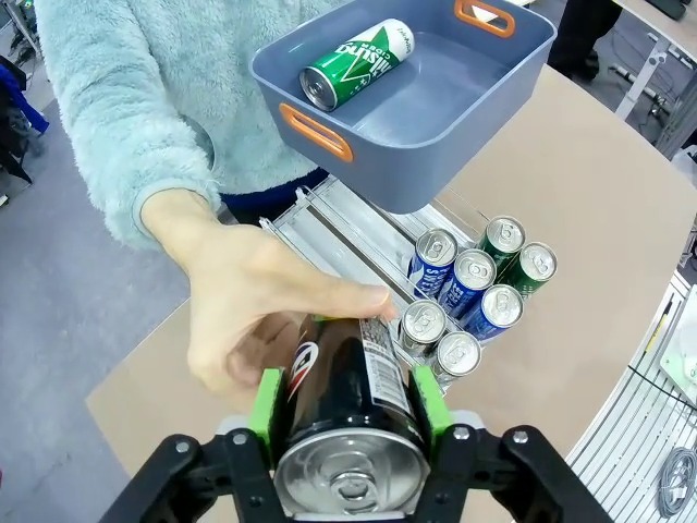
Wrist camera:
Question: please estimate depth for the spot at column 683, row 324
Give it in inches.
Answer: 25.5 in or so.

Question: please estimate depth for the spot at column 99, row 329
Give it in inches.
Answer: 58.6 in or so.

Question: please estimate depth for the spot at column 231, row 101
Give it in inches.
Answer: 18.5 in or so.

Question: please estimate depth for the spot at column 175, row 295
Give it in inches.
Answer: 61.1 in or so.

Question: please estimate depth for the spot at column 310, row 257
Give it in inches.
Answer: 24.1 in or so.

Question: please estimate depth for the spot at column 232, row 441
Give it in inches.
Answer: 4.0 in or so.

